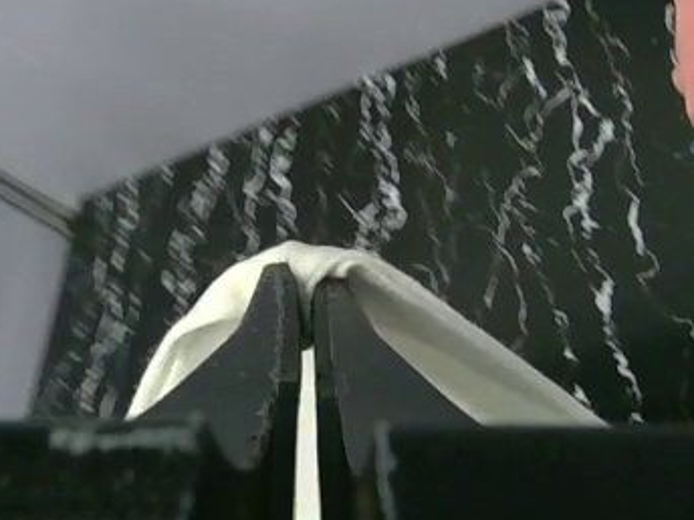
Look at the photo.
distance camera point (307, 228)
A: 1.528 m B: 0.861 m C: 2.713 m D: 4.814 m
B
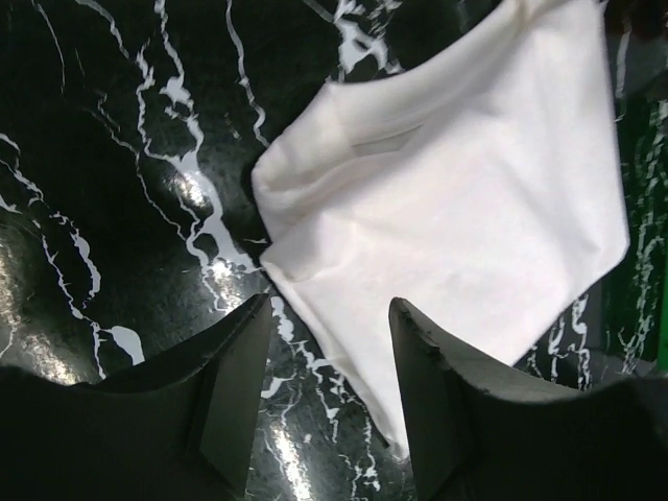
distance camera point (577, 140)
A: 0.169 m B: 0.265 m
B
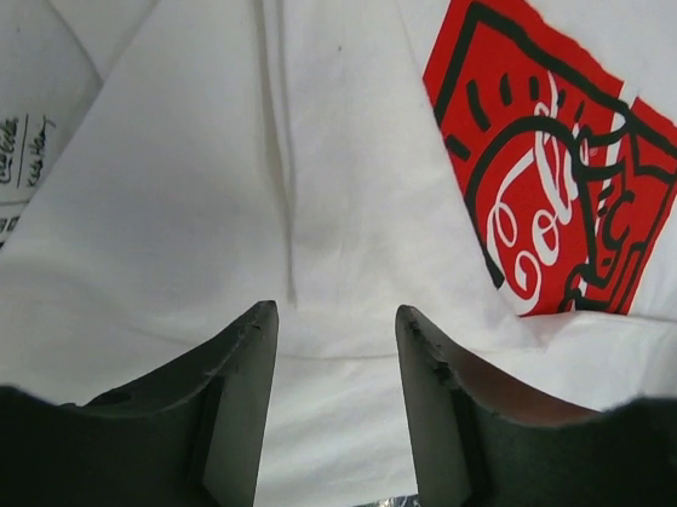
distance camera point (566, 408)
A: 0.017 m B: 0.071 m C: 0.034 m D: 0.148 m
B
